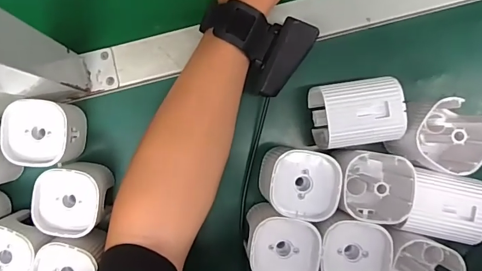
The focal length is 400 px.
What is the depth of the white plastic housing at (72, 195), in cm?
35.7
